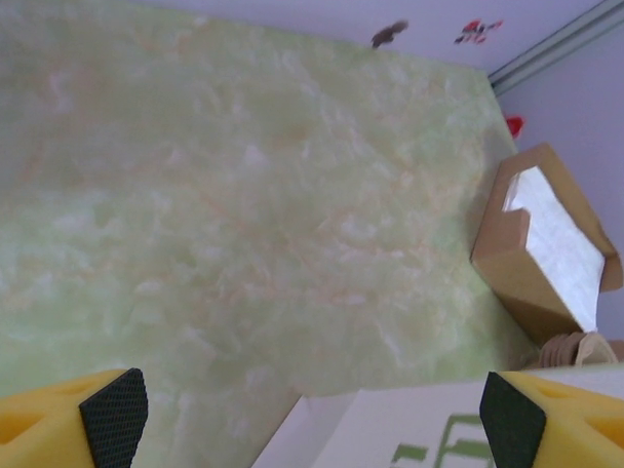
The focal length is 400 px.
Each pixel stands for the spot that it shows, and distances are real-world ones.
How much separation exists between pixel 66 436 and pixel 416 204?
14.25 inches

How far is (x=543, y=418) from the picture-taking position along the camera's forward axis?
7.0 cm

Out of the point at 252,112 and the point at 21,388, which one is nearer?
the point at 21,388

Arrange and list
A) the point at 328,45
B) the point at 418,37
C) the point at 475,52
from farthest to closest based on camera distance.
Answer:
the point at 475,52 → the point at 418,37 → the point at 328,45

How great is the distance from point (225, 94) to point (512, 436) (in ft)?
0.893

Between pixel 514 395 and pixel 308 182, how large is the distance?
249 millimetres

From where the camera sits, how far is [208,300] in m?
0.236

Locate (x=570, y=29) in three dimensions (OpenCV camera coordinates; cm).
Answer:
(35.2, -27.9, 55.2)

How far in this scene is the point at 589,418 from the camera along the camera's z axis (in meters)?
0.068

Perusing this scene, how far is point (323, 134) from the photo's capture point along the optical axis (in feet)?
1.121

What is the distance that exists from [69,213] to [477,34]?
1.612ft

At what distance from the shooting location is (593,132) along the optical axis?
58.0 cm

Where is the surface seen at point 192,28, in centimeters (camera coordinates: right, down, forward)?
(-8.6, -14.9, 29.0)

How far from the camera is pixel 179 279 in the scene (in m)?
0.228

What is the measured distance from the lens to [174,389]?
0.685 ft

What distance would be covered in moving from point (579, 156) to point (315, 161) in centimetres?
48.0

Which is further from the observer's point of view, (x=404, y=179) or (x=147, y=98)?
(x=404, y=179)

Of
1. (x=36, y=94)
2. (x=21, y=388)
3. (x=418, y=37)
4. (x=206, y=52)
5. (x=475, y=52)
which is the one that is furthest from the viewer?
(x=475, y=52)

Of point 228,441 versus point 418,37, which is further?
point 418,37

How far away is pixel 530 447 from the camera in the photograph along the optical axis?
7.4cm

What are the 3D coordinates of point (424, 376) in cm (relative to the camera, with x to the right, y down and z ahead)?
(9.1, 11.6, 32.6)

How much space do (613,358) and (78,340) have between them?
1.468 feet

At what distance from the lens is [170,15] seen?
0.282 m
